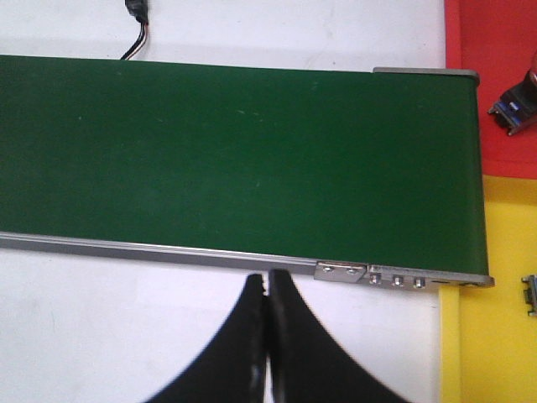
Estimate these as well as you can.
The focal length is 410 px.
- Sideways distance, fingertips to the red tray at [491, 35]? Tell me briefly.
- That's 216 mm to the right.
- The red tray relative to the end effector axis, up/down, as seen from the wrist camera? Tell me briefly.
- Estimate: 71 mm up.
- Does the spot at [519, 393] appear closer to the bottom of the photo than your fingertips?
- Yes.
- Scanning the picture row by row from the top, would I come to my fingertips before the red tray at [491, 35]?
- No.
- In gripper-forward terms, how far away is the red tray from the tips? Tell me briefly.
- Something like 341 mm.
